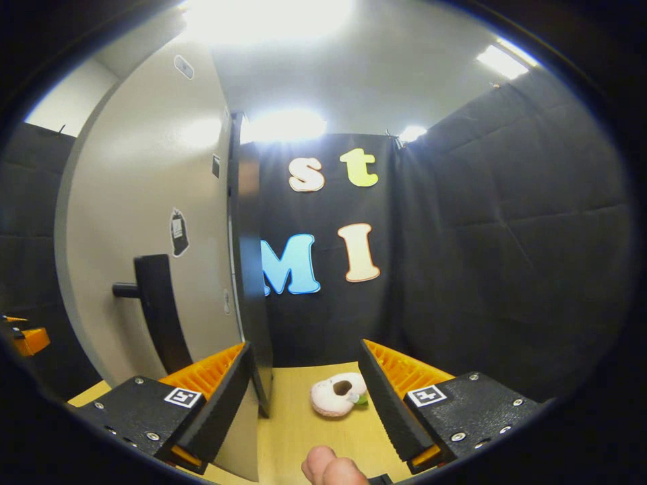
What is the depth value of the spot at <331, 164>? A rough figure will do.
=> 116 centimeters.
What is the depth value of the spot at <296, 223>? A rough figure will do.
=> 103 centimeters.
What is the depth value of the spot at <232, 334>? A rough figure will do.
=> 34 centimeters.
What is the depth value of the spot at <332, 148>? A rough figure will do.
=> 119 centimeters.
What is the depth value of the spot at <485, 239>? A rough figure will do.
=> 63 centimeters.
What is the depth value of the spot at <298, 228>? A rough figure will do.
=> 102 centimeters.
